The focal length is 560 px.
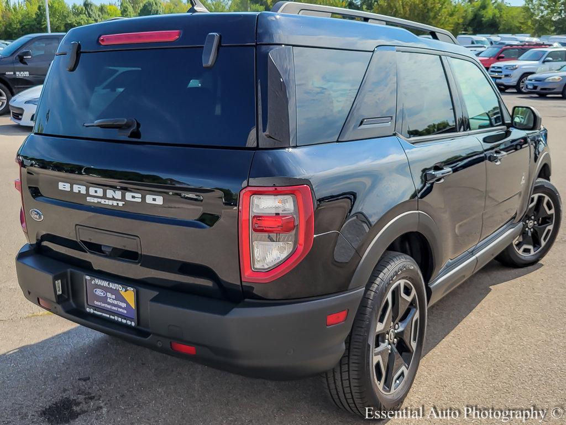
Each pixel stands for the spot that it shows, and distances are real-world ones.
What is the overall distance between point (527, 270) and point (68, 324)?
3.76 metres

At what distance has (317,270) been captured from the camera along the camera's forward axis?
90.1 inches

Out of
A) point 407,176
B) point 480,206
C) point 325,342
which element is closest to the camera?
point 325,342

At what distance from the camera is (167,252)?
2.42 meters

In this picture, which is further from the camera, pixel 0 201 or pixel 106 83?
pixel 0 201

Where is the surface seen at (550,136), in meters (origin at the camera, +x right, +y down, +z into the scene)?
(6.14, -1.73, 12.78)

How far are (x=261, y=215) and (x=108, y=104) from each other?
105 cm

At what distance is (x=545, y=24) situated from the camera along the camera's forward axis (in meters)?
56.7

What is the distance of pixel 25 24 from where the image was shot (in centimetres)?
5128

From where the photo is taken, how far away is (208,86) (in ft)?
7.87

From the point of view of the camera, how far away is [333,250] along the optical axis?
2.33 m

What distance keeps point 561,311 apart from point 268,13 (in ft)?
10.0

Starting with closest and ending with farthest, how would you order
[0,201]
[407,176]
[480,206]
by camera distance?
[407,176]
[480,206]
[0,201]

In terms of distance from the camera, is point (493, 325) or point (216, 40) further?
point (493, 325)

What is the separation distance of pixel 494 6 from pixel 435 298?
3117 inches

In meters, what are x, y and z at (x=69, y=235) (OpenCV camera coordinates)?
(-1.06, 0.11, 2.75)

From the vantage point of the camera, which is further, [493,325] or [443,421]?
[493,325]

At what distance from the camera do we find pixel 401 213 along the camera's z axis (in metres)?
2.71

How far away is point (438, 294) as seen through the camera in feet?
10.8

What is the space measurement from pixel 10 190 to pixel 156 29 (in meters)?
5.71

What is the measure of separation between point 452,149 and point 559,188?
5.33 meters

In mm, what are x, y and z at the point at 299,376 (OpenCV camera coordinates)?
(70, 699, 2383)

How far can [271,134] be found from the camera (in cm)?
225
